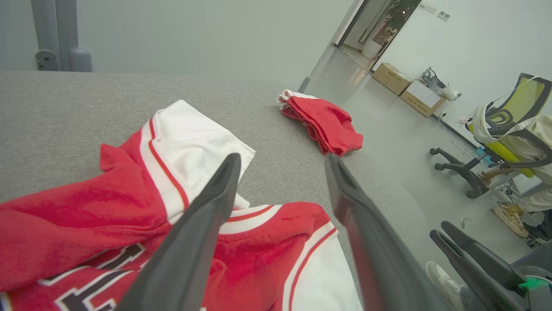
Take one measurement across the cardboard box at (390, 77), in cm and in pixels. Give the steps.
Physical size ≈ 52.4 cm
Endpoints: (378, 68), (405, 88)
Size in the image = √((405 - 378)² + (88 - 68)²) = 34 px
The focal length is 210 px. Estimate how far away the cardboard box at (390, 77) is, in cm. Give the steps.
Depth = focal length · physical size / size in the image = 210 · 52.4 / 34 = 323.6 cm
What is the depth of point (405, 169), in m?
1.546
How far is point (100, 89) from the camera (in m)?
0.246
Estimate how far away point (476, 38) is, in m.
2.663
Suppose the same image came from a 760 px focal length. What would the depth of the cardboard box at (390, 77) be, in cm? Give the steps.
Depth = focal length · physical size / size in the image = 760 · 52.4 / 34 = 1171.3 cm
